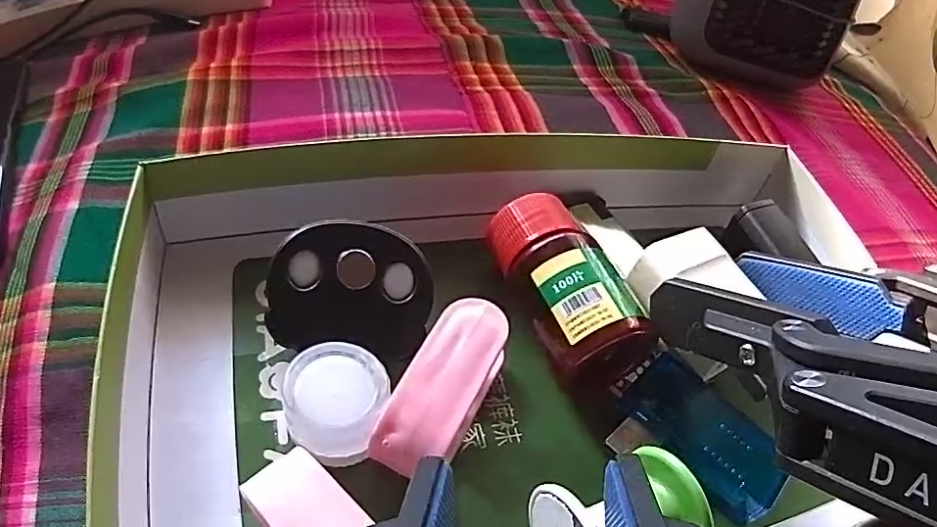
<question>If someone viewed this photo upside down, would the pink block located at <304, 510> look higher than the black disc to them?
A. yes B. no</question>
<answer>A</answer>
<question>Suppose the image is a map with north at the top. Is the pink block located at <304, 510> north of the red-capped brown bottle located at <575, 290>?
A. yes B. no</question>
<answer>B</answer>
